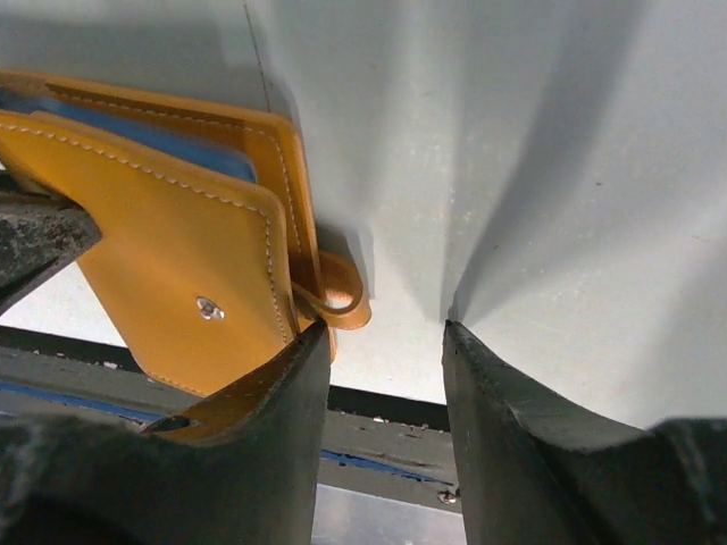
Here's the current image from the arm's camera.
Query: If you measured straight from the spot at pixel column 702, row 56 to the spot at pixel column 14, row 109 with a ruler, what would you get, in centimeters? Number only.
Result: 13.6
Query: How far back from the lens is the spot at pixel column 599, row 176, in centimeters? Number only.
Result: 9.6
Query: Judge whether the spot at pixel column 702, row 56 lies more than 4.3 cm away from the camera.
Result: yes
Query: Who's closer to the camera, the spot at pixel column 417, row 343 or the spot at pixel column 575, row 284?
Result: spot at pixel column 575, row 284
